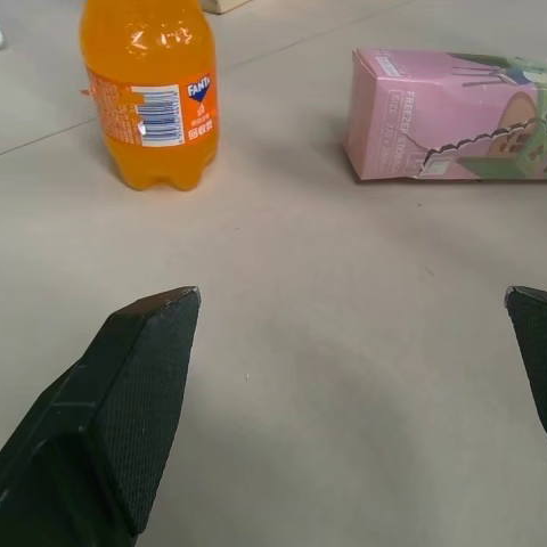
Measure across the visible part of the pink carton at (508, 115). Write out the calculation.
Real span ≈ 5.9 cm
Endpoints: (508, 58), (508, 178)
Apparent span = 178 − 58 = 120 px
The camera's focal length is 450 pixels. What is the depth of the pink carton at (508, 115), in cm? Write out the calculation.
Depth = focal length × real span / apparent span = 450 × 5.9 / 120 = 22.1 cm
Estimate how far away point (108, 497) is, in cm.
6.4
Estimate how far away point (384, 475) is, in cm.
13.6
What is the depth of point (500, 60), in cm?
21.8
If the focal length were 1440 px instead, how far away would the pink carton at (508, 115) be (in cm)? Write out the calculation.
Depth = focal length × real span / apparent span = 1440 × 5.9 / 120 = 70.8 cm
